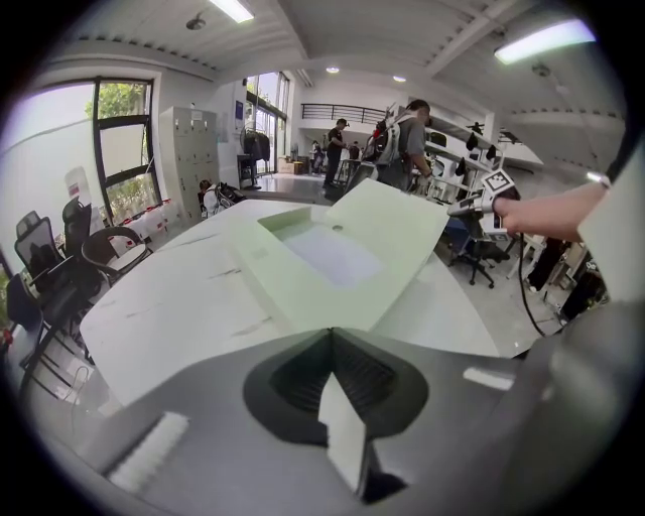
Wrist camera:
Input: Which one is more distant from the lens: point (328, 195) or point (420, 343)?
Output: point (328, 195)
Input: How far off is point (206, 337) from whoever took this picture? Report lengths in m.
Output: 0.14 m
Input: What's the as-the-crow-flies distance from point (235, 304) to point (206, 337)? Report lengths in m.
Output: 0.06 m
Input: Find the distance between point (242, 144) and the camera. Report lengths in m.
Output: 3.09 m
